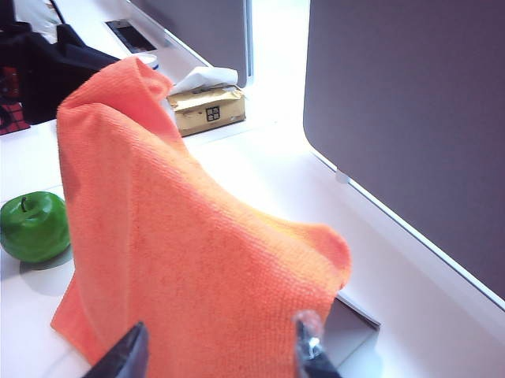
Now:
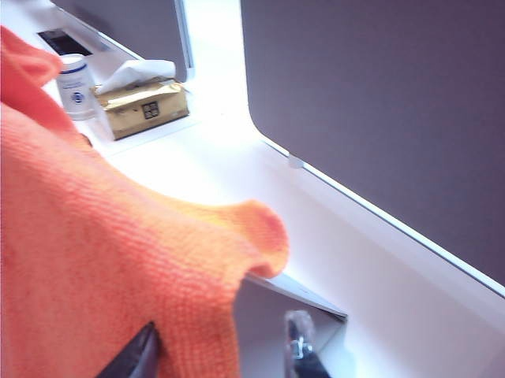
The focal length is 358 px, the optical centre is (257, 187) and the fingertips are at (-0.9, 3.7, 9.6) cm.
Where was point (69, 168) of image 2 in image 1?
[212, 194]
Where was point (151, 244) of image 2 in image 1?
[277, 257]
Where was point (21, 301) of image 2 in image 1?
[143, 276]
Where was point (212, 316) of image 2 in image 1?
[316, 309]
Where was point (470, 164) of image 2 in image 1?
out of view
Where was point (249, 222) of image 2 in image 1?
[320, 241]
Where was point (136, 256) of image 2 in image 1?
[266, 263]
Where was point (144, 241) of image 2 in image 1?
[273, 254]
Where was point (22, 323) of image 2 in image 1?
[140, 292]
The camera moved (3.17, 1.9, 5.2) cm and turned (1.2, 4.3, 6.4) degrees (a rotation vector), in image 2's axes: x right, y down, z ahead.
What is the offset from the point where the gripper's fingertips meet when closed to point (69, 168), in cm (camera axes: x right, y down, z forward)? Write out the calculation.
In image 1: (212, 194)
Lens distortion: small
Corrected for the turn = (212, 194) rotated by (-1.2, -4.3, -6.4) degrees = (186, 208)
Disparity in x = 186 - 69 = 117 px
Pixels from centre = 186 - 257 = -71 px
Depth = (focal length * move right - pixels from centre * move ahead) / disparity = (358 * 3.17 - (-71) * 5.2) / 117 = (1134.86 - (-369.2)) / 117 = 1504.06 / 117 = 12.9 cm
Right of the camera = (x - centre x) * depth / focal length = (69 - 257) * 12.9 / 358 = -6.8 cm
Down from the camera = (y - centre y) * depth / focal length = (168 - 187) * 12.9 / 358 = -0.7 cm
Offset = (right, down, depth) - fingertips = (-6.8, -0.7, 12.9) - (-0.9, 3.7, 9.6) = (-5.9, -4.4, 3.3) cm
Between the fingers? no
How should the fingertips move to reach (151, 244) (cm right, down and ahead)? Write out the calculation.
In image 1: (277, 257)
Lens distortion: small
Corrected for the turn = (277, 257) rotated by (-1.2, -4.3, -6.4) degrees = (258, 263)
Disparity in x = 258 - 151 = 107 px
Pixels from centre = 258 - 257 = 1 px
Depth = (focal length * move right - pixels from centre * move ahead) / disparity = (358 * 3.17 - 1 * 5.2) / 107 = (1134.86 - 5.2) / 107 = 1129.66 / 107 = 10.6 cm
Right of the camera = (x - centre x) * depth / focal length = (151 - 257) * 10.6 / 358 = -3.1 cm
Down from the camera = (y - centre y) * depth / focal length = (244 - 187) * 10.6 / 358 = 1.7 cm
Offset = (right, down, depth) - fingertips = (-3.1, 1.7, 10.6) - (-0.9, 3.7, 9.6) = (-2.2, -2.0, 1.0) cm
Between the fingers? no
